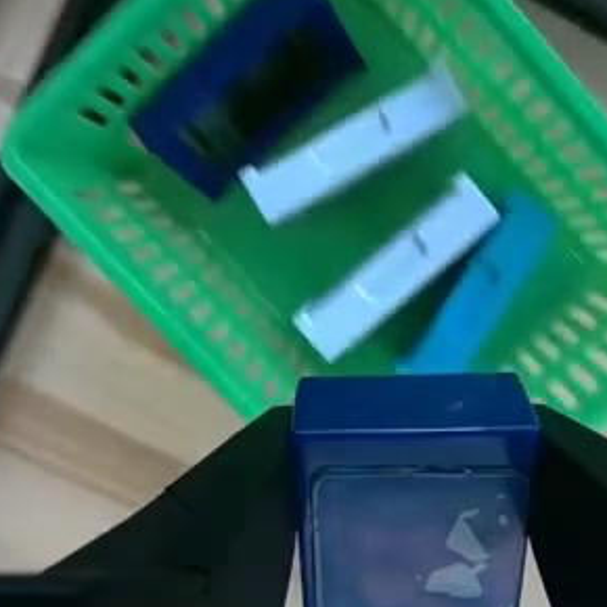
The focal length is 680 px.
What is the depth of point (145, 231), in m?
0.189
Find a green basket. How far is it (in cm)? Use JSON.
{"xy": [95, 201], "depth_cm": 17.5}
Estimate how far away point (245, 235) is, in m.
0.215
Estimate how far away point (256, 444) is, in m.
0.088
